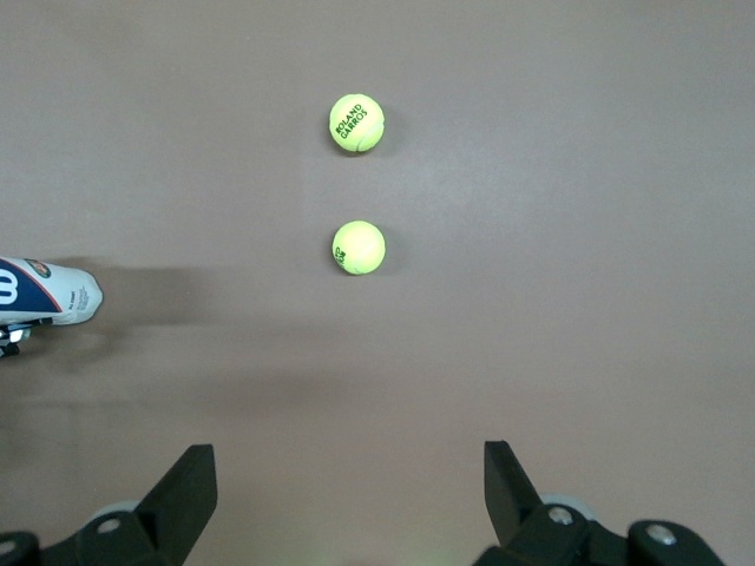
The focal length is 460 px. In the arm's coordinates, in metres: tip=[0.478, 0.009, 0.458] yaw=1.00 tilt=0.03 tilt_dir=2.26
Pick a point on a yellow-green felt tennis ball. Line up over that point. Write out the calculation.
Yellow-green felt tennis ball: pixel (358, 242)
Going straight down, the gripper lands at: (365, 300)
Offset right in the image ~ -0.008 m
Offset up in the image ~ 0.078 m
Image right, in the arm's axes = (cos(yaw), sin(yaw)) = (cos(1.00), sin(1.00)) = (0.540, 0.841)
Image up, in the arm's axes = (-sin(yaw), cos(yaw)) = (-0.841, 0.540)
Move = offset right * image right + offset up * image up = -0.008 * (0.540, 0.841) + 0.078 * (-0.841, 0.540) = (-0.070, 0.035) m
Target = tip + move = (0.478, 0.009) + (-0.070, 0.035) = (0.408, 0.044) m
Distance to move = sqrt((-0.070)**2 + 0.035**2) = 0.078 m
Lined up before the move (within 0.02 m)? 0.078 >= 0.02, so no
